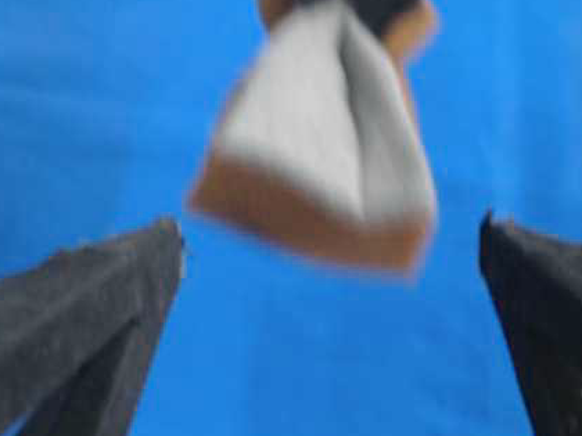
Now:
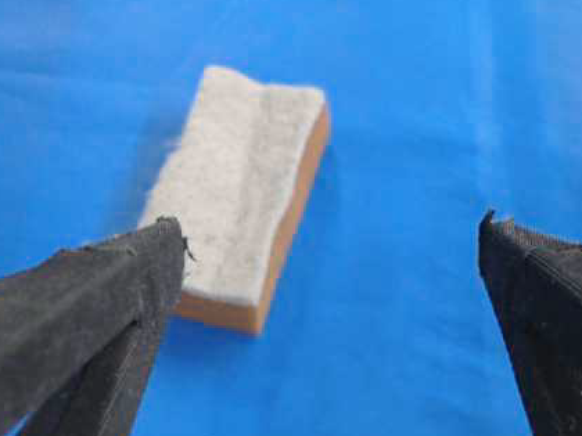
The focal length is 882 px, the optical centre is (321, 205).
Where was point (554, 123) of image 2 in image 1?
[579, 168]
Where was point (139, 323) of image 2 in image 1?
on the gripper
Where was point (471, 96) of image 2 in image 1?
[490, 132]
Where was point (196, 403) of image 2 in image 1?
out of view
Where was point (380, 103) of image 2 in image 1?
hidden
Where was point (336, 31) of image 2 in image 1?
hidden
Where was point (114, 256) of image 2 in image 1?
on the gripper
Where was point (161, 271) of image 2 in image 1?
on the gripper
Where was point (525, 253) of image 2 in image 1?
on the gripper
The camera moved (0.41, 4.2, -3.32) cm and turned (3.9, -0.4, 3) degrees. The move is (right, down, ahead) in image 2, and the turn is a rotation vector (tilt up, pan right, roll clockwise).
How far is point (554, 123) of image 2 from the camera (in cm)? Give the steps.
Match in image 1: (579, 168)
Lens distortion: small
With the camera's turn undone = (579, 168) rotated by (-3.9, 0.4, -3) degrees = (585, 214)
Shift in y = 214 - 123 = 91 px
Pixels from centre = 214 - 205 = 9 px
Depth = (focal length × move down - pixels from centre × move ahead) / shift = (882 × 4.2 - 9 × (-3.32)) / 91 = (3704.4 - (-29.88)) / 91 = 3734.28 / 91 = 41.0 cm
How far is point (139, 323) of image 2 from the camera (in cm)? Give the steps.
Match in image 1: it moves with the camera, so can't triangulate
Depth by eye ≈ 14.4 cm
